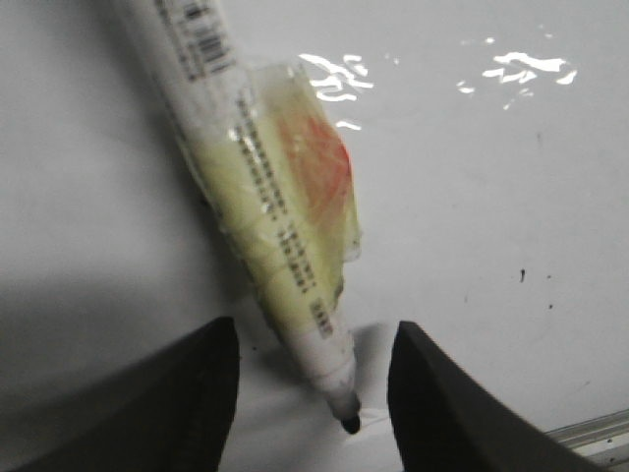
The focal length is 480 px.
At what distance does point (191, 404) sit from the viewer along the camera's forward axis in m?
0.077

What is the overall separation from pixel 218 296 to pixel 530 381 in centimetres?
9.6

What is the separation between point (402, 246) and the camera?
11.3 centimetres

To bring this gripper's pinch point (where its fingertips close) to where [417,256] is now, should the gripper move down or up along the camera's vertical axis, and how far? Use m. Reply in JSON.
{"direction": "up", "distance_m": 0.024}

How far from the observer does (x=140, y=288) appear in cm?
9.9

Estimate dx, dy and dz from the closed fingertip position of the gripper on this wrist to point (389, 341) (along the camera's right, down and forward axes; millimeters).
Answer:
(19, -1, 6)

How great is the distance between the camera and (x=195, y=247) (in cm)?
9.9

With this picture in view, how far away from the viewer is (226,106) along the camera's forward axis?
0.232 ft

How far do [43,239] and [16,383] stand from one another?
0.107ft

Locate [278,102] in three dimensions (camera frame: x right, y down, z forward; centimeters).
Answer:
(-0.6, -2.0, 8.4)

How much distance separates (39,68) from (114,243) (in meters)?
0.033

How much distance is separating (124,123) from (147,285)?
33mm

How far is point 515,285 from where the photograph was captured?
12.7 cm

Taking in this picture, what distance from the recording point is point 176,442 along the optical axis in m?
0.067

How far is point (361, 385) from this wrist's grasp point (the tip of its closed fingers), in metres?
0.019

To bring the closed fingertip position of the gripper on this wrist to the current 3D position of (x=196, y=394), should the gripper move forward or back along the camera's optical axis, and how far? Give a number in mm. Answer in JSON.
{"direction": "back", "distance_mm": 37}

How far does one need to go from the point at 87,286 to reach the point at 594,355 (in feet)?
0.458

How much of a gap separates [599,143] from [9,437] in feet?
0.487

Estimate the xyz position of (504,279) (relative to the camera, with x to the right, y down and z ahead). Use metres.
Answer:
(0.049, 0.016, 0.126)

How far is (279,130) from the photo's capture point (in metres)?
0.079

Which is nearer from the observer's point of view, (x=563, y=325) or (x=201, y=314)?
(x=201, y=314)

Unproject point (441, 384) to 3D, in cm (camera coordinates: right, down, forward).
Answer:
(2.2, 2.9, 8.5)

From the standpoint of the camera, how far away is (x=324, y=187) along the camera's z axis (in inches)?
3.52

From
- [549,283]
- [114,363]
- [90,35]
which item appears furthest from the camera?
[549,283]

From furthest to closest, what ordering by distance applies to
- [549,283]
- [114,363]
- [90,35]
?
[549,283], [114,363], [90,35]

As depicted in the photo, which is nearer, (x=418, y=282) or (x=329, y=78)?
(x=329, y=78)

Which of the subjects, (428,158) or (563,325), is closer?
(428,158)
